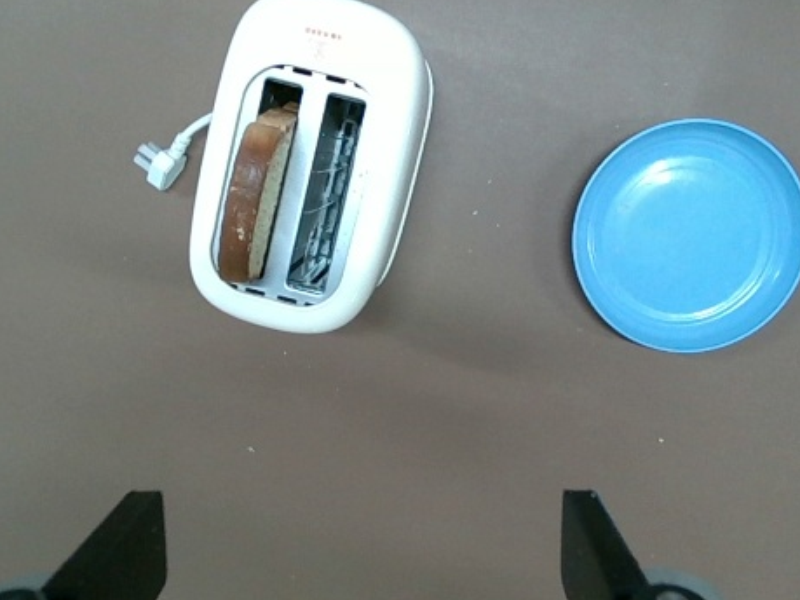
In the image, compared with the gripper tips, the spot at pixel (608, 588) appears lower.
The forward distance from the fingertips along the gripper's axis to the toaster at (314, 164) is 0.284 metres.
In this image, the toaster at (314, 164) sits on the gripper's left.
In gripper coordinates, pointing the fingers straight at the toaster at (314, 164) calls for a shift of 0.051 metres left and 0.093 metres up.
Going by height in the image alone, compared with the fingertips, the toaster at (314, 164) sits higher.
